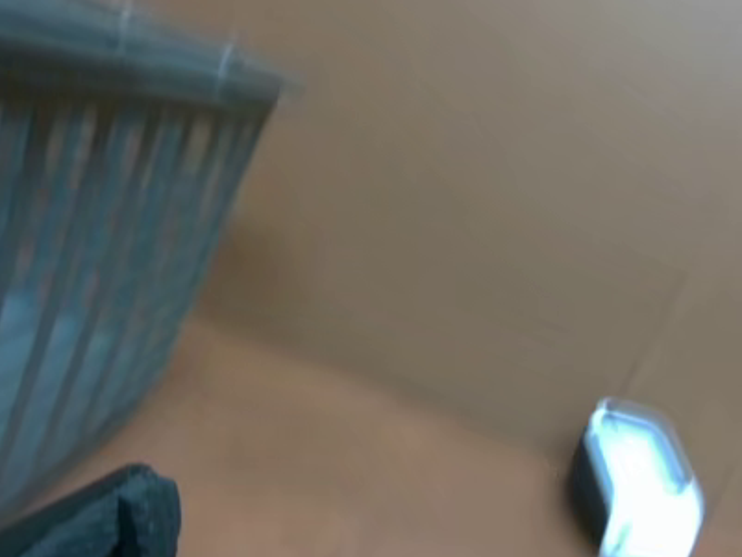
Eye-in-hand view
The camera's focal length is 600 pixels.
| finger-to-grey slatted basket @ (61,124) gap | 19 centimetres. |
